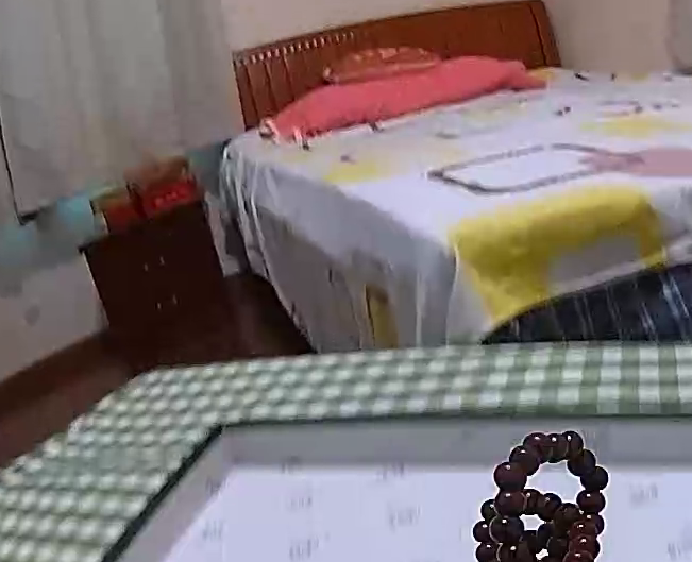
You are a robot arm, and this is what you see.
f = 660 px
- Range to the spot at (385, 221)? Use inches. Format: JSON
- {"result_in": 28.1}
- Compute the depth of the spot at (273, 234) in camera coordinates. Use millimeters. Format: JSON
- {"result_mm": 1543}
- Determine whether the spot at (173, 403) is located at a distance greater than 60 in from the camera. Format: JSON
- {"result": false}
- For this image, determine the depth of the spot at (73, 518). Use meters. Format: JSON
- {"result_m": 0.448}
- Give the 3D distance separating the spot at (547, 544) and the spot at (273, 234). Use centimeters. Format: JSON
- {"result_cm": 145.1}
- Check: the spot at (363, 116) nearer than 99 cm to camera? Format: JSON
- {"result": false}
